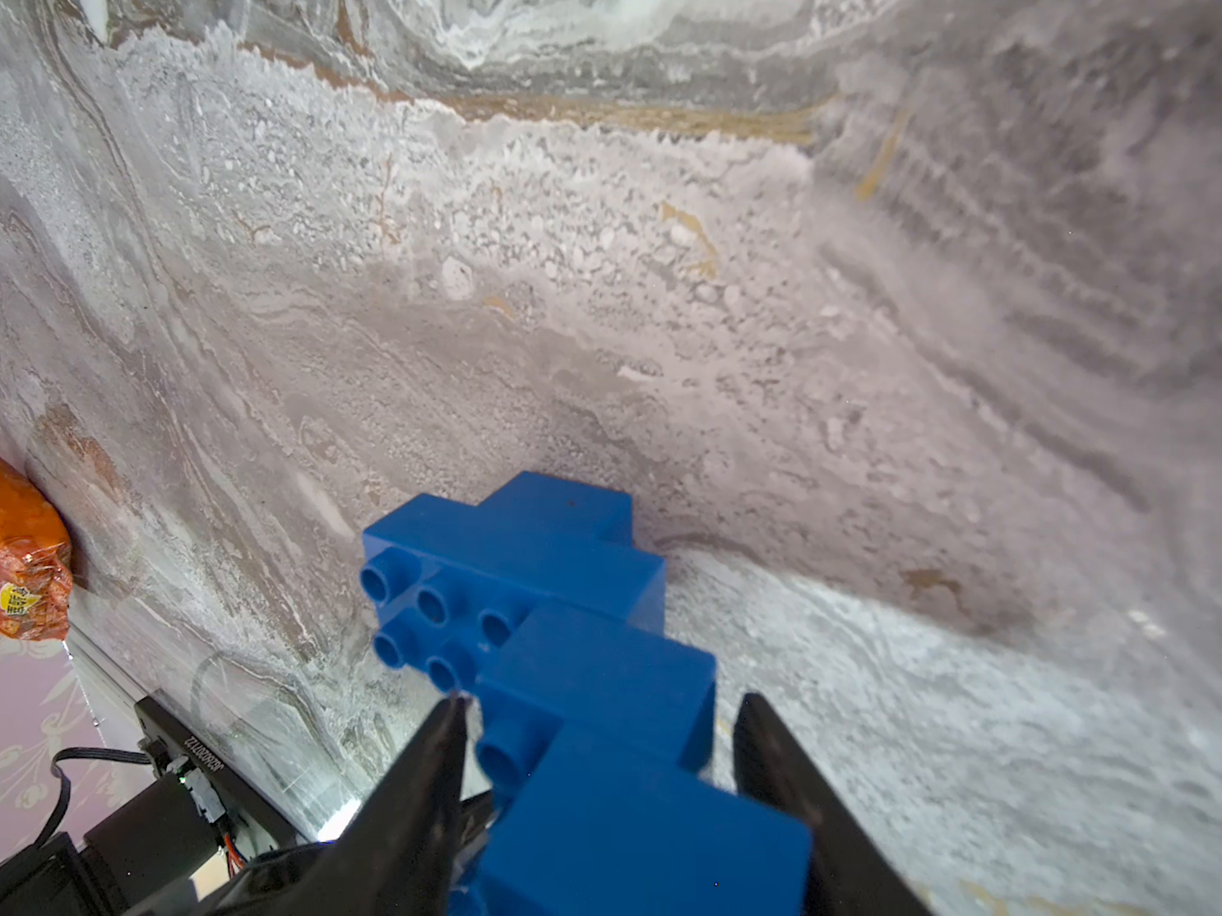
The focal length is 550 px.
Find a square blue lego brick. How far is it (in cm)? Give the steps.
Position in the image: (621, 835)
Opposite edges: (500, 820), (796, 820)
Apparent size = 796 - 500 = 296 px
Physical size ~ 3.5 cm
Distance = focal length * physical size / apparent size = 550 * 3.5 / 296 = 6.5 cm
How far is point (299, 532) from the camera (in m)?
0.225
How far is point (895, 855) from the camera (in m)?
0.122
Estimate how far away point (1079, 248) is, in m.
0.078
